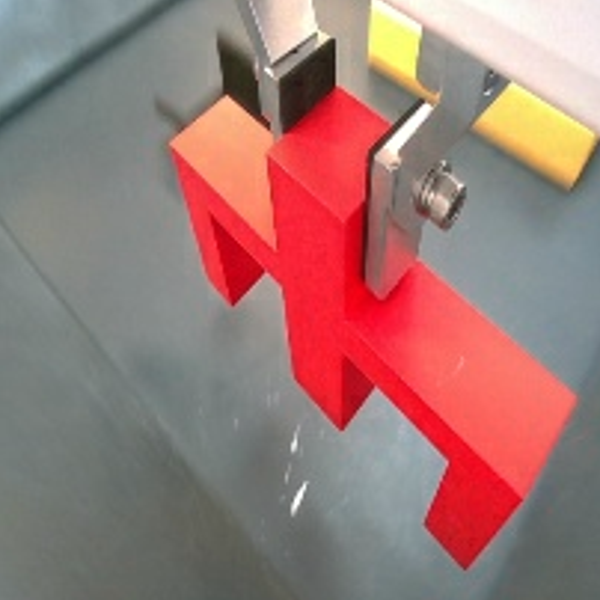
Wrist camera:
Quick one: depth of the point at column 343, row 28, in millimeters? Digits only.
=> 542
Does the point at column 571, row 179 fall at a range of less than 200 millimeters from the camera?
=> no
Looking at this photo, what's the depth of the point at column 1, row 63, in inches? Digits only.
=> 19.2
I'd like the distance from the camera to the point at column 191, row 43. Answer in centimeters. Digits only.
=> 54.2
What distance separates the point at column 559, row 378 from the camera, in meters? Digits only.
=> 0.333
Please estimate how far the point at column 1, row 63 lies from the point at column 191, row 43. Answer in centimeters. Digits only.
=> 19.3
